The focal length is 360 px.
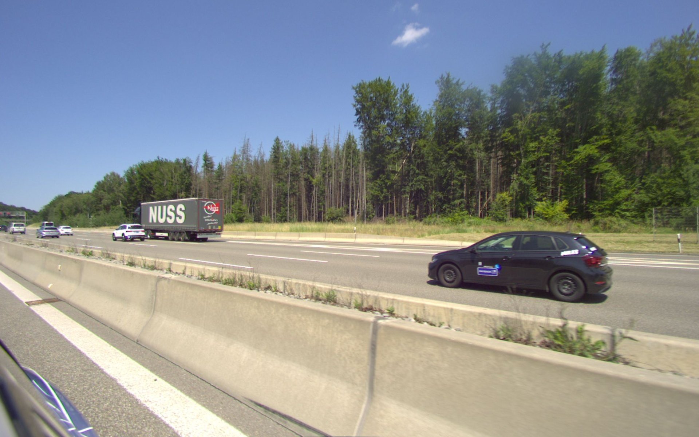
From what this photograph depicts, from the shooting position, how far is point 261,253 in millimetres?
21394

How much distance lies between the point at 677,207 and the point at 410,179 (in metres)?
40.1

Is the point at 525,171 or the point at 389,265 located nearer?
the point at 389,265

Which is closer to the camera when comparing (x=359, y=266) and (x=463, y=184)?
(x=359, y=266)

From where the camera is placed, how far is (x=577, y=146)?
154 feet

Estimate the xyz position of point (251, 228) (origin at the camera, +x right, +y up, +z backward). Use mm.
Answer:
(-12847, -1574, -50530)

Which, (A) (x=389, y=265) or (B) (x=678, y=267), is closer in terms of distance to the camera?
(B) (x=678, y=267)

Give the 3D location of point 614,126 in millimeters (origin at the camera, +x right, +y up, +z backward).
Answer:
(33772, 11052, -45336)

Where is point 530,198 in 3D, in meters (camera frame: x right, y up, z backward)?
(25.30, 2.52, -49.31)

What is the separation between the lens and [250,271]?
12.3 metres

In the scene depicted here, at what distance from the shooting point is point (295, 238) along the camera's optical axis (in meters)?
37.6

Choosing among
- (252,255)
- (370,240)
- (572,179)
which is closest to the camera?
(252,255)

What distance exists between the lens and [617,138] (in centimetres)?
4382

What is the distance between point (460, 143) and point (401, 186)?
53.3ft

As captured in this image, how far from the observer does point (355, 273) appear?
1184 cm

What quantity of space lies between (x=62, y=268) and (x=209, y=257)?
11.0 meters

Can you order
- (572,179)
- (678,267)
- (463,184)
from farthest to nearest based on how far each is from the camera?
(463,184)
(572,179)
(678,267)

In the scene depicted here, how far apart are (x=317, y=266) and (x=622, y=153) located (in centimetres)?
4780

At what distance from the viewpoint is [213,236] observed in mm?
31995

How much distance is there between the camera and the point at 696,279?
613 cm

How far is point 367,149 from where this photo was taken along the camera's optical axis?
69.0 m

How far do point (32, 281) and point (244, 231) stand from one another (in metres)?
40.7

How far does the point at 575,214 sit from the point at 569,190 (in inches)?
126
